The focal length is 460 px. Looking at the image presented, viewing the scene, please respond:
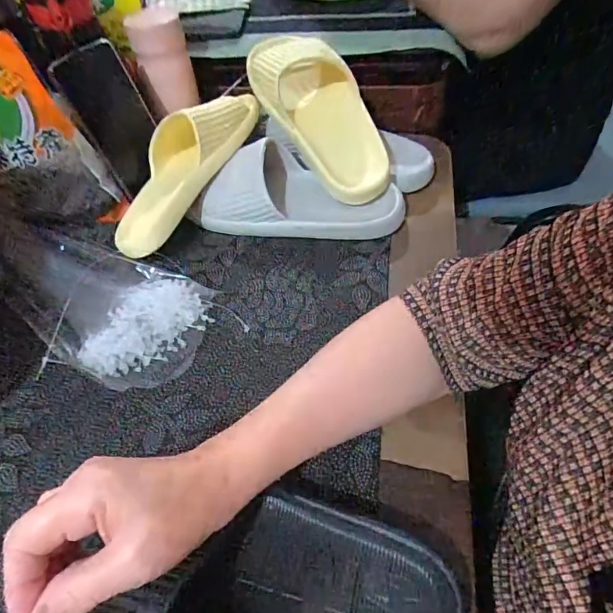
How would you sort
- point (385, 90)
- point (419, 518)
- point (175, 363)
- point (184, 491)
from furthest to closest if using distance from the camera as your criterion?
point (385, 90)
point (175, 363)
point (419, 518)
point (184, 491)

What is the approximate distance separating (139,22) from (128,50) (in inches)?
1.32

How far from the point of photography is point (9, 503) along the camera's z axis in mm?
352

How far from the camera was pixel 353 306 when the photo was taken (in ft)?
1.463

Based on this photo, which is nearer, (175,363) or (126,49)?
(175,363)

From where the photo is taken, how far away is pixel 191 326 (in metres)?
0.435

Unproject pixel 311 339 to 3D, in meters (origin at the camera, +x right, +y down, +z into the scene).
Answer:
(0.005, 0.031, 0.424)

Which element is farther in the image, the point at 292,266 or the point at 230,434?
the point at 292,266

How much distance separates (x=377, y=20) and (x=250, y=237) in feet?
1.157

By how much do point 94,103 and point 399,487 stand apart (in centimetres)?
51.2

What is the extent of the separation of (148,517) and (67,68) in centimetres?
47.9

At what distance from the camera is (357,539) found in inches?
11.71

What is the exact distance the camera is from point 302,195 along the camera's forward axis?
0.528 m

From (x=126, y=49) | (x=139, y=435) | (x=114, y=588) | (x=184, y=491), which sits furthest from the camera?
(x=126, y=49)

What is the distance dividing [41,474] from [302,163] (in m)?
0.407

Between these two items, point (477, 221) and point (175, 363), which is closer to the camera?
point (175, 363)

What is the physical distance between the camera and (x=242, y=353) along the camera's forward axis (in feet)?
1.382

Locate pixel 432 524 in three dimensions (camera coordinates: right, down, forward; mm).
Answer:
(89, 153, 321)

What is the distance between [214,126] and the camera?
0.501 metres

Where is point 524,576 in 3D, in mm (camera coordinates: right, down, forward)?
(151, 188, 317)

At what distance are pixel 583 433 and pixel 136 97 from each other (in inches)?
21.55

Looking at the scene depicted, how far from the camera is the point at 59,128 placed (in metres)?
0.459

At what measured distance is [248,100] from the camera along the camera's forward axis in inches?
21.81
